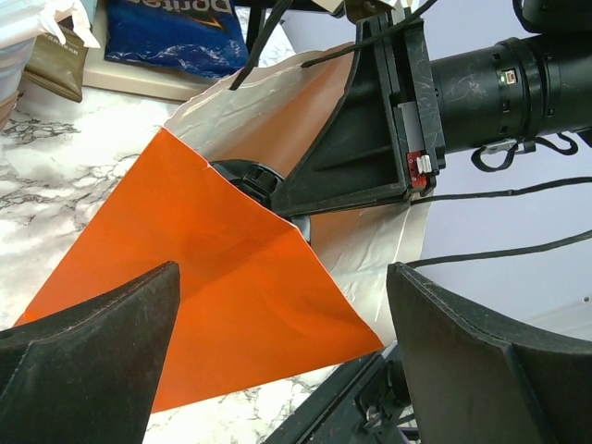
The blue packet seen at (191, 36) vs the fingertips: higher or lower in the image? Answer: higher
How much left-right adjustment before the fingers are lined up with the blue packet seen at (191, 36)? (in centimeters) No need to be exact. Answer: 13cm to the left
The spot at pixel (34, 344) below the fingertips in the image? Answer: yes
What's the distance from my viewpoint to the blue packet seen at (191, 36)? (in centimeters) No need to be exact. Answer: 45cm
